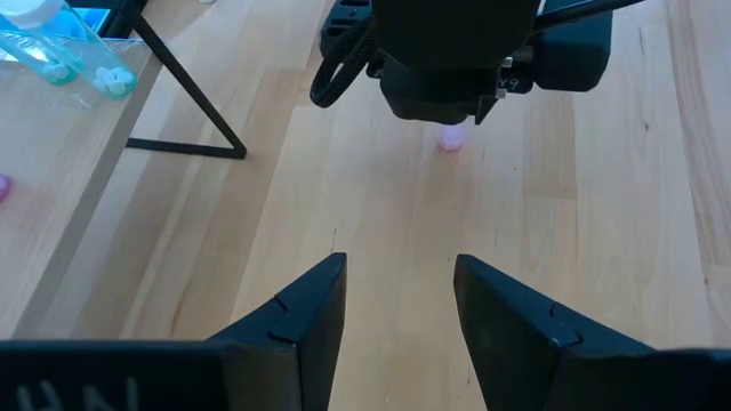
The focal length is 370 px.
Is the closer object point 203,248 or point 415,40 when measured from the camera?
point 415,40

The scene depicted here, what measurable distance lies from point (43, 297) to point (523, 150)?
368 millimetres

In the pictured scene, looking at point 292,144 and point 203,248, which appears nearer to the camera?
point 203,248

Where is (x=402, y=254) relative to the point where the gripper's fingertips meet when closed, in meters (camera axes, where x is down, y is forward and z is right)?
(0.020, 0.214, 0.019)

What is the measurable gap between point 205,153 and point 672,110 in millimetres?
464

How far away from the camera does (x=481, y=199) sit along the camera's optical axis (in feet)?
1.102

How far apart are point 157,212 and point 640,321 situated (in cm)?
43.6

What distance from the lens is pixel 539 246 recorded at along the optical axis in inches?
12.38

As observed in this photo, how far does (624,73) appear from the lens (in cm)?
37.2

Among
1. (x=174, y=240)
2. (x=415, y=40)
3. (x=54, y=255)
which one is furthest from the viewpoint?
(x=174, y=240)

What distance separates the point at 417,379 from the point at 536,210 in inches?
6.94

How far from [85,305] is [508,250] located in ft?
1.258

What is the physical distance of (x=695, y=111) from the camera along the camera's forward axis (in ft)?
1.145

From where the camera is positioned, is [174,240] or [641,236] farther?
[174,240]

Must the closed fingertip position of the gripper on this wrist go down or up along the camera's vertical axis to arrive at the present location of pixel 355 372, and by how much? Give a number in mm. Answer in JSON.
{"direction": "down", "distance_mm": 110}

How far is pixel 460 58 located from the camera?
0.481 feet

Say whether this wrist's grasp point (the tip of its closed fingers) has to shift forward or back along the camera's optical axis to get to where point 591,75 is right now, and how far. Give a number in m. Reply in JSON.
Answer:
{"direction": "forward", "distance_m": 0.098}

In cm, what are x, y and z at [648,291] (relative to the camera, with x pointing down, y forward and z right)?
(6.6, 29.3, 22.4)

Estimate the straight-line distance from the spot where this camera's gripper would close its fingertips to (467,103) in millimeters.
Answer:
124

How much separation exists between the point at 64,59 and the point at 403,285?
0.270m

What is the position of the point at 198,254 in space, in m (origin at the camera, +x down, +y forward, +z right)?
(0.042, 0.342, -0.159)

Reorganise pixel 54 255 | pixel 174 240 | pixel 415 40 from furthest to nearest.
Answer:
1. pixel 174 240
2. pixel 54 255
3. pixel 415 40

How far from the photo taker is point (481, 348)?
8.6cm

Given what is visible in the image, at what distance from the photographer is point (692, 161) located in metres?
0.330

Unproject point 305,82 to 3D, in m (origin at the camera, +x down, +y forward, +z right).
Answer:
(-0.139, 0.407, -0.070)

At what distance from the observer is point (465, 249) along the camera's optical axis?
0.320 meters

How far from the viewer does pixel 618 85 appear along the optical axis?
1.206 ft
